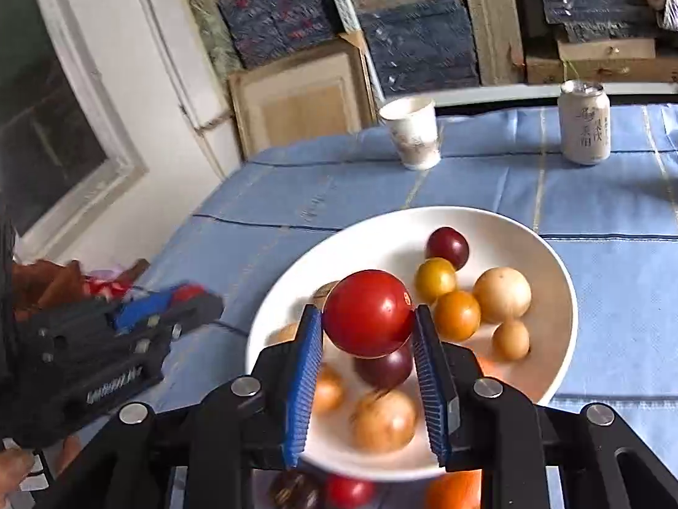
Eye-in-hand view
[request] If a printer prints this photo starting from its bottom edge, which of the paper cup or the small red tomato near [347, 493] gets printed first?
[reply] The small red tomato.
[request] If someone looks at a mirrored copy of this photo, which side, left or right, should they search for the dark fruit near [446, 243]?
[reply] Left.
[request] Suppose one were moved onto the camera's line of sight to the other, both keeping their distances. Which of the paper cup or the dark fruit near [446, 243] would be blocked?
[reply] The paper cup.
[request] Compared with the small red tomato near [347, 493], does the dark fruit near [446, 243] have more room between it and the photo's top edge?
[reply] No.
